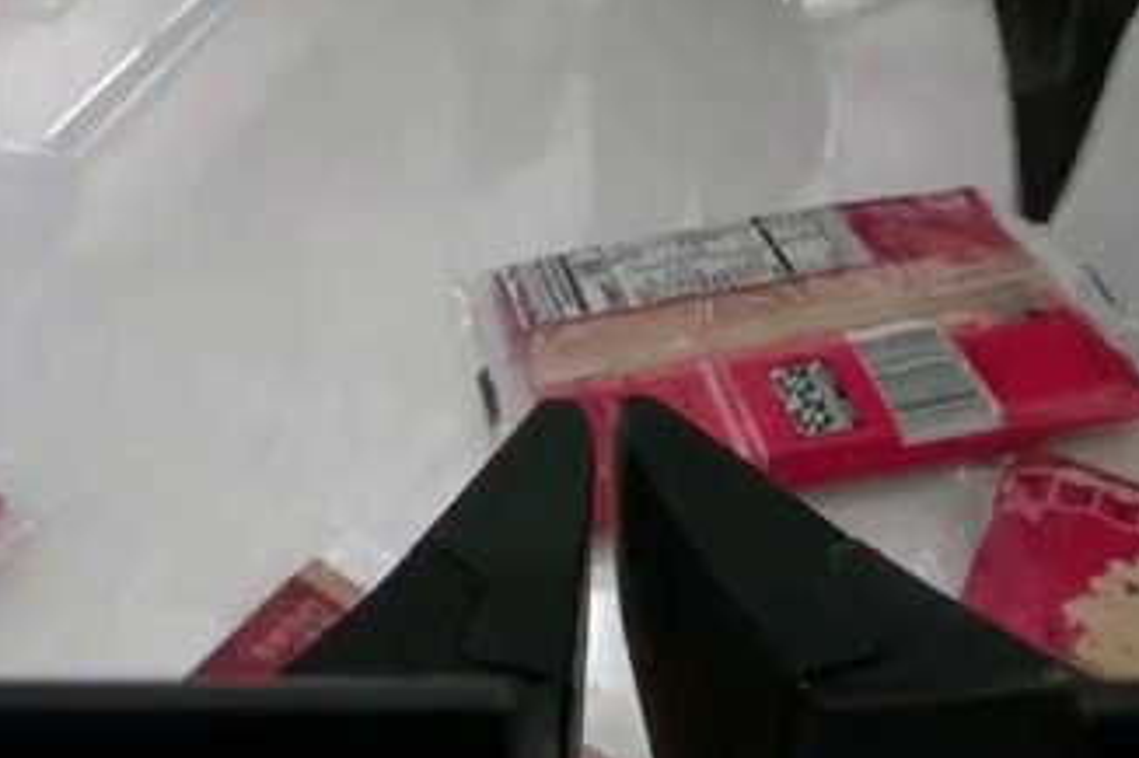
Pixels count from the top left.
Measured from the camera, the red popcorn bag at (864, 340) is 307 millimeters away.
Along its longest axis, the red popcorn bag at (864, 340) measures 165 millimeters.
